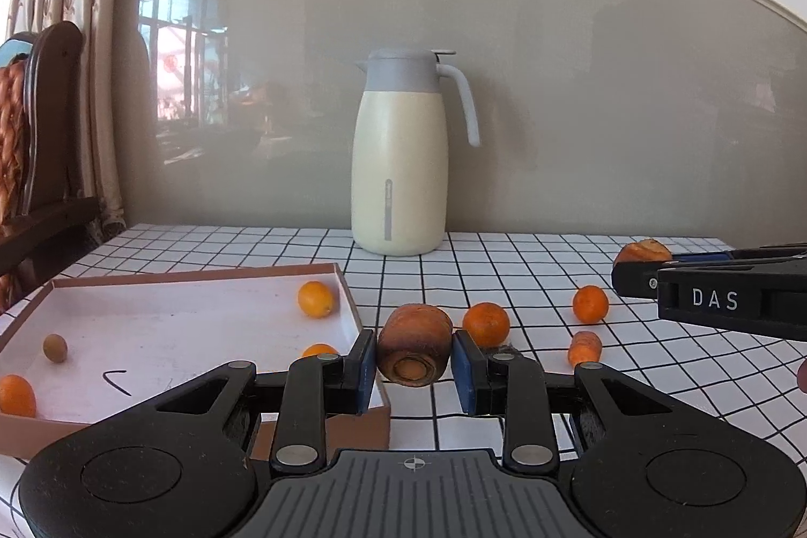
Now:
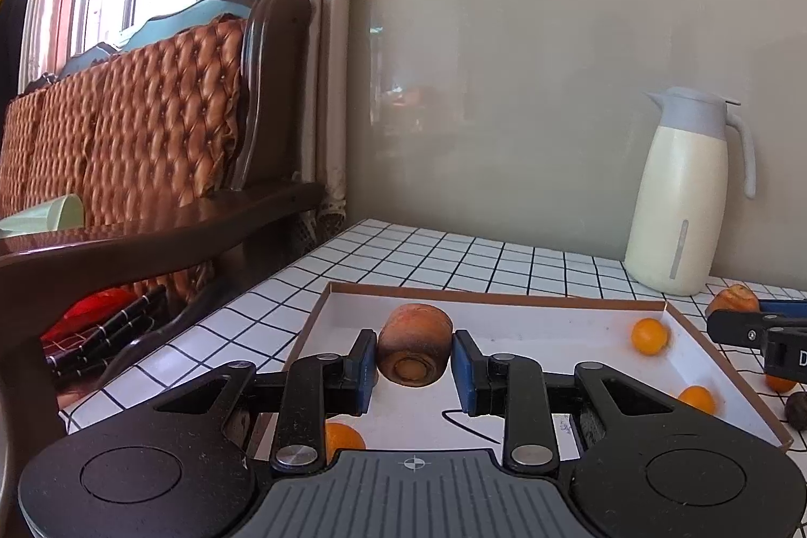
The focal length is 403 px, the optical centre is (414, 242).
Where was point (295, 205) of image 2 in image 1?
[68, 220]
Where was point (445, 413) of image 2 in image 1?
[106, 373]
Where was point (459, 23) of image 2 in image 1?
[198, 29]
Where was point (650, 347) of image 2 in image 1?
[313, 310]
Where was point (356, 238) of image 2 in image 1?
[119, 242]
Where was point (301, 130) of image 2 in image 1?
[78, 151]
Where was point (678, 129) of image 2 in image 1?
[381, 91]
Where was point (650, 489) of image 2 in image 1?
on the gripper
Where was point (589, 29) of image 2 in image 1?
[312, 11]
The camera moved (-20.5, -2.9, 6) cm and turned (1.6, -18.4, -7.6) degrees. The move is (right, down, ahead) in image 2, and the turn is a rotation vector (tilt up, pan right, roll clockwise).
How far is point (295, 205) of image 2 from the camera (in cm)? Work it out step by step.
In image 1: (68, 220)
Lens distortion: too large to triangulate
Depth by eye ≈ 59.0 cm
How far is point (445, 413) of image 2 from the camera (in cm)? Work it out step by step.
In image 1: (106, 373)
Lens distortion: too large to triangulate
Depth by eye ≈ 26.3 cm
